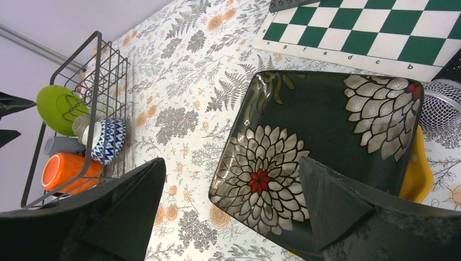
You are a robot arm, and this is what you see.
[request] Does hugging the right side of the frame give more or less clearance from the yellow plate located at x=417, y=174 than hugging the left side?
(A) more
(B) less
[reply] (B)
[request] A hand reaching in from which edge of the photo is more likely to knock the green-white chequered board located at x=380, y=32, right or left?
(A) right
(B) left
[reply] (A)
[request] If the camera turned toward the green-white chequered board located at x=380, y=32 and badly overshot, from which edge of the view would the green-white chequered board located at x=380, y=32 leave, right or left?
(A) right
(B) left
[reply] (B)
